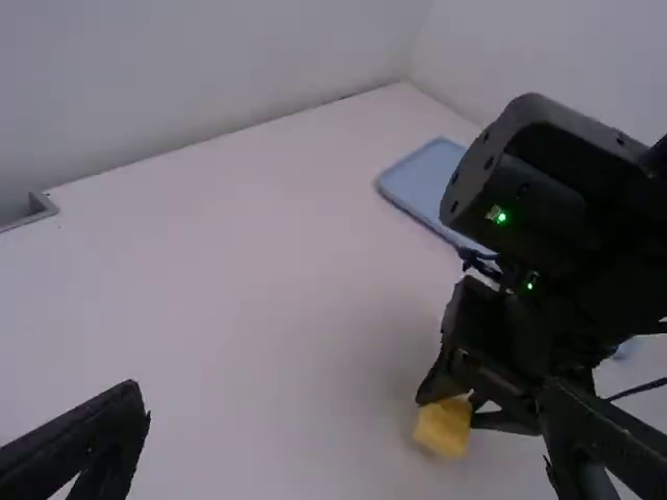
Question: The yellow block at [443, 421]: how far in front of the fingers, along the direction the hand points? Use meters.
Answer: 0.144

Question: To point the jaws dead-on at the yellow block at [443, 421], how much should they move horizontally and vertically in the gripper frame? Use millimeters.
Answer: 74 to the right / 170 down

